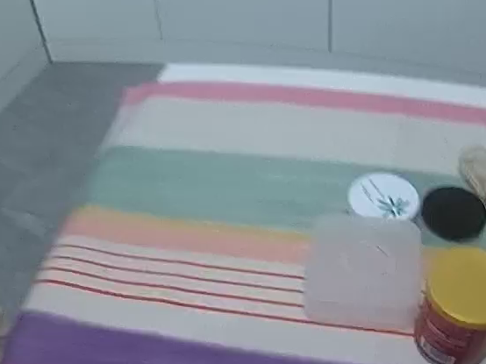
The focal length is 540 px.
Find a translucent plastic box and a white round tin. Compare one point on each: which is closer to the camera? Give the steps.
Translucent plastic box: at (363, 270), depth ≈ 36.4 cm
White round tin: at (382, 197), depth ≈ 41.8 cm
Compare the depths: 36.4 < 41.8
Closer: translucent plastic box
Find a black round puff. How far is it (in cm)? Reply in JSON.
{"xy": [455, 213], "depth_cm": 41.8}
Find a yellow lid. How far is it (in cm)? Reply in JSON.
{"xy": [461, 310], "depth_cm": 29.9}
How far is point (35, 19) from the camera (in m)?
1.38
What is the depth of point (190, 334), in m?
0.36
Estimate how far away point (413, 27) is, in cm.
117.2
